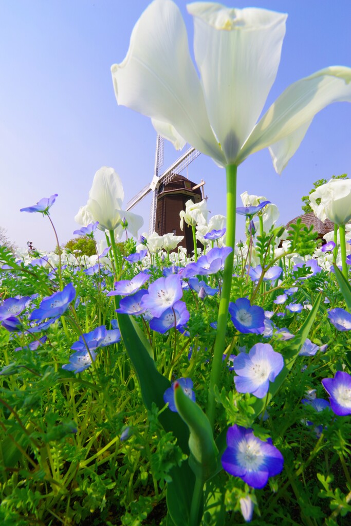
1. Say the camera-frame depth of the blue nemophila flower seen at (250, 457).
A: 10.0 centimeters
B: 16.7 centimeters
B
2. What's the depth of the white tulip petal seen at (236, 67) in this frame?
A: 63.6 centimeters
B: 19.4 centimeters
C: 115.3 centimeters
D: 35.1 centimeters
B
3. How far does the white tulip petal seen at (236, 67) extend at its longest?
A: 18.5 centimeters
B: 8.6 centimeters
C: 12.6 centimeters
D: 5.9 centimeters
B
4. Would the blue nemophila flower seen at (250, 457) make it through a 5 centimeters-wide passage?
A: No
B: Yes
B
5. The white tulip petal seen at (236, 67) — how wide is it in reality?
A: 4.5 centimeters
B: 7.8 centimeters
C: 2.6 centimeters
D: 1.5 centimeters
A
